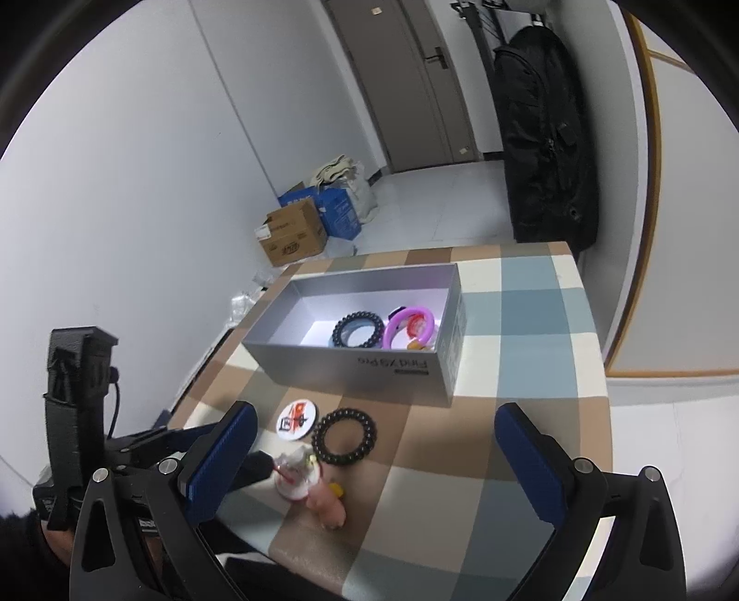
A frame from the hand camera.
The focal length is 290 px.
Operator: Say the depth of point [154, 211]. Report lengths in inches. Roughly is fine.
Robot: 30 in
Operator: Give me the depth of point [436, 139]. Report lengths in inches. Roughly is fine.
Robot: 82 in
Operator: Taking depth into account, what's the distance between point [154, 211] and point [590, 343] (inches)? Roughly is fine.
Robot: 49 in
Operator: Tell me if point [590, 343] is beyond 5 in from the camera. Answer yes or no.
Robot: yes
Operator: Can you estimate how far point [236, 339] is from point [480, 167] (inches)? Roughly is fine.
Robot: 88 in
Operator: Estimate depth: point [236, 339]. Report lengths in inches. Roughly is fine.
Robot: 14 in
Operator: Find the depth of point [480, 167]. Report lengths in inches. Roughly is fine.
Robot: 76 in
